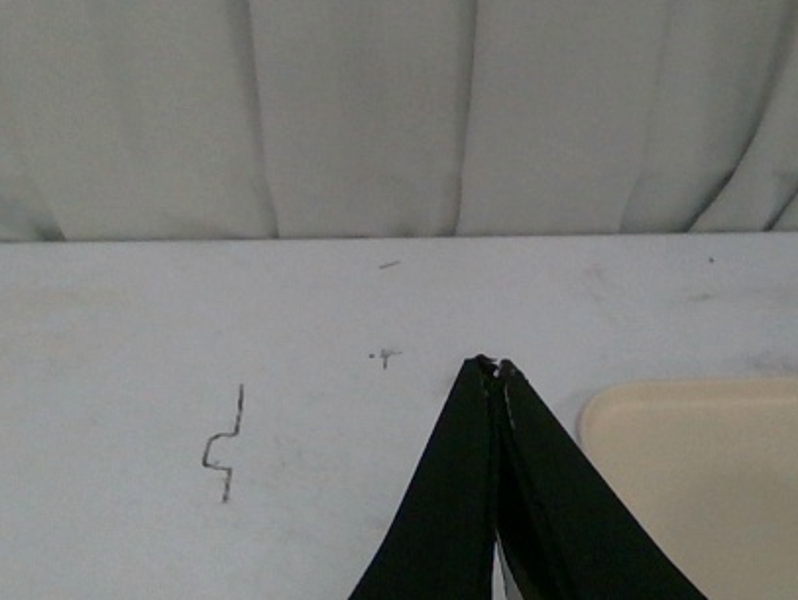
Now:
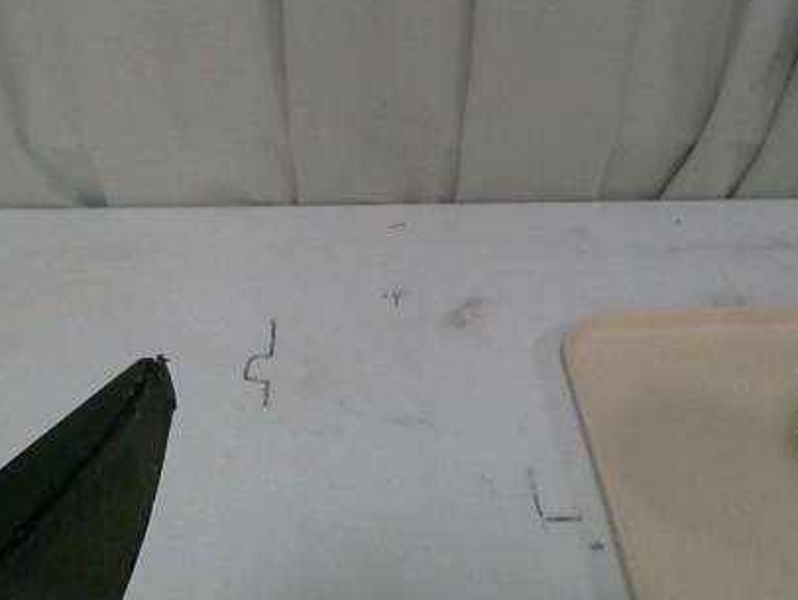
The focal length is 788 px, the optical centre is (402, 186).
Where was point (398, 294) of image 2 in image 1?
[387, 352]
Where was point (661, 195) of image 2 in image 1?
[691, 227]
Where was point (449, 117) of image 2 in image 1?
[448, 144]
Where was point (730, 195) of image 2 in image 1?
[769, 227]
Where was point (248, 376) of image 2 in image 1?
[207, 462]
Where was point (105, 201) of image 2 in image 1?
[61, 235]
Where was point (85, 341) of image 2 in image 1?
[21, 413]
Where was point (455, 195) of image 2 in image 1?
[456, 228]
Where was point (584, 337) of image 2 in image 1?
[605, 410]
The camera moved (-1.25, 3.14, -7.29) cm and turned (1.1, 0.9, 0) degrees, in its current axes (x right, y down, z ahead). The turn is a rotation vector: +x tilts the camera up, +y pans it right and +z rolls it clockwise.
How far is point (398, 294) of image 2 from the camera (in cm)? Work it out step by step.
Match in image 1: (387, 352)
Lens distortion: small
Corrected for the turn = (387, 352) rotated by (-1.1, -0.9, 0) degrees = (375, 368)
Disparity in y = 368 - 294 = 74 px
Pixels from centre = 368 - 186 = 182 px
Depth = (focal length * move down - pixels from centre * move ahead) / disparity = (788 * 3.14 - 182 * (-7.29)) / 74 = (2474.32 - (-1326.78)) / 74 = 3801.1 / 74 = 51.4 cm
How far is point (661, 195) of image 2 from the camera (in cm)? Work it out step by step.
Match in image 1: (691, 227)
Lens distortion: small
Corrected for the turn = (691, 227) rotated by (-1.1, -0.9, 0) degrees = (677, 242)
Disparity in y = 242 - 195 = 47 px
Pixels from centre = 242 - 186 = 56 px
Depth = (focal length * move down - pixels from centre * move ahead) / disparity = (788 * 3.14 - 56 * (-7.29)) / 47 = (2474.32 - (-408.24)) / 47 = 2882.56 / 47 = 61.3 cm
